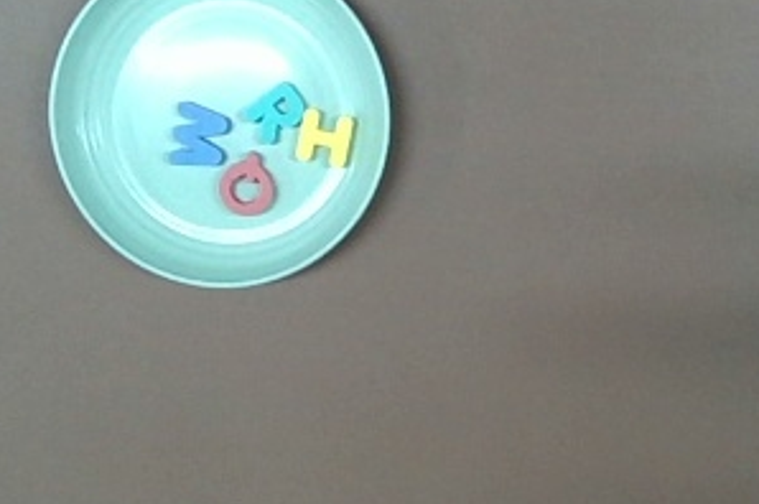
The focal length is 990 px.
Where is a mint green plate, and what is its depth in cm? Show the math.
Position in the image: (217, 82)
Opposite edges: (52, 115), (388, 115)
Span in pixels = 388 - 52 = 336 px
True span: about 19.8 cm
Distance from the camera = focal length * true span / span in pixels = 990 * 19.8 / 336 = 58.3 cm
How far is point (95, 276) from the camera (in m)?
0.615
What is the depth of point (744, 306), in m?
0.610
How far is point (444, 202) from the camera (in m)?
0.604
